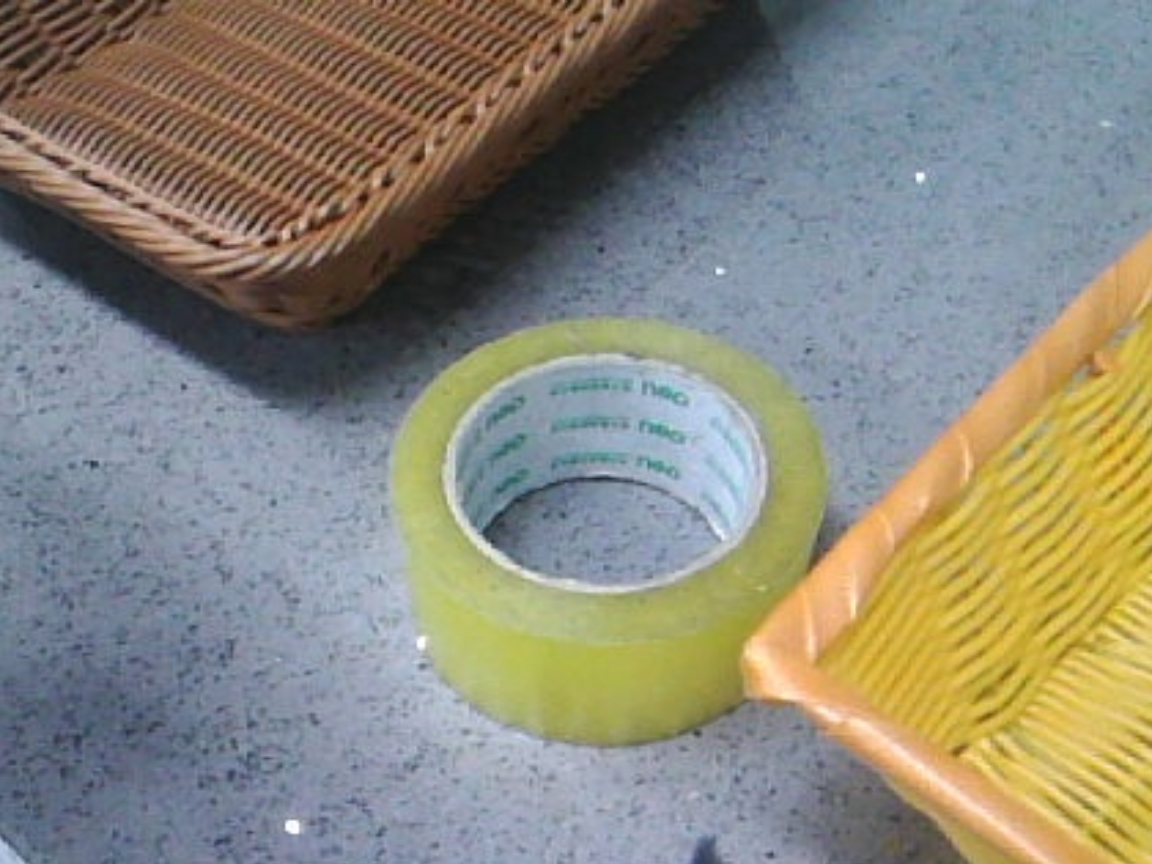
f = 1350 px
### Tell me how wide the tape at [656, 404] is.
Around 10.2 centimeters across.

